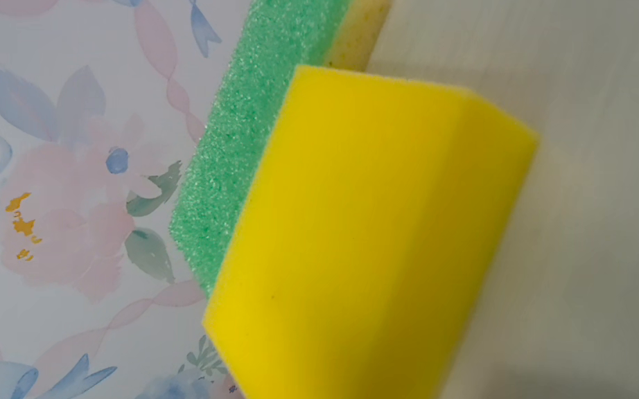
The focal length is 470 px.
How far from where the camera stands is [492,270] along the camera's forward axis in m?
0.10

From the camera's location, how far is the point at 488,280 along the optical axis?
0.10 m

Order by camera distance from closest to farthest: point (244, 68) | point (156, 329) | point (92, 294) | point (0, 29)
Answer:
point (244, 68) < point (0, 29) < point (92, 294) < point (156, 329)

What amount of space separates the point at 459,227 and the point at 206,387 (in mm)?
683

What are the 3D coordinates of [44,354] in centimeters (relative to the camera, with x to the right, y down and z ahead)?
(-33.4, 17.5, 55.4)

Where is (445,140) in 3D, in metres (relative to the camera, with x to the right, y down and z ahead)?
(0.024, -0.011, 0.093)

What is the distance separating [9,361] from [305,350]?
0.57 metres

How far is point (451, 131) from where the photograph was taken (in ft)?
0.30

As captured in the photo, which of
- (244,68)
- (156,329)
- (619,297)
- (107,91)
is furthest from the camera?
(156,329)

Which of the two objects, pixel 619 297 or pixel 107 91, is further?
pixel 107 91

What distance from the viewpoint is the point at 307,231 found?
0.12m

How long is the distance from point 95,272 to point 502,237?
1.851 feet

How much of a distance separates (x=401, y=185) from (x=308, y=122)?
0.132 feet

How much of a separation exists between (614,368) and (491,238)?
3.0 centimetres

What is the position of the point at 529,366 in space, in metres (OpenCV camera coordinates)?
(0.040, 0.030, 0.093)

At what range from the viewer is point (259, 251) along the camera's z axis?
0.13 meters

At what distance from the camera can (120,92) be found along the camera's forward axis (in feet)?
1.77

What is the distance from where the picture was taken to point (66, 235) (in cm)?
53.6

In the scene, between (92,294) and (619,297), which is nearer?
(619,297)

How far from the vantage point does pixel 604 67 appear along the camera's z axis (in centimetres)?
9.6

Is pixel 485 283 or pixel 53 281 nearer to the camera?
pixel 485 283

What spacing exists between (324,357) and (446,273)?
3.2cm

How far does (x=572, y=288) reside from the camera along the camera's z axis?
0.297 ft
